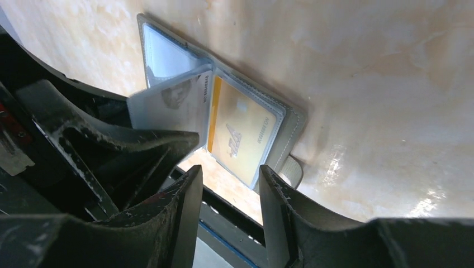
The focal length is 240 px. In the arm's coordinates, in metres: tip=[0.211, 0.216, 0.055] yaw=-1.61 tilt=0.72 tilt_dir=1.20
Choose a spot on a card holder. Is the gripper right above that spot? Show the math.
Card holder: pixel (247, 124)
Going straight down, the gripper lands at: (265, 139)
Gap right in the picture ≈ -0.016 m
Gap up in the picture ≈ 0.007 m
Picture right, in the arm's axes = (cos(yaw), sin(yaw)) = (cos(-1.61), sin(-1.61)) = (-0.039, -0.999)
Picture up, in the arm's axes = (-sin(yaw), cos(yaw)) = (0.999, -0.039)
Move = gap right · picture right + gap up · picture up = -0.016 · (-0.039, -0.999) + 0.007 · (0.999, -0.039) = (0.008, 0.016) m
Target = tip + move = (0.211, 0.216) + (0.008, 0.016) = (0.219, 0.232) m
Length of the move = √(0.008² + 0.016²) = 0.018 m
Lined up (within 0.02 m)? 0.018 < 0.02, so yes
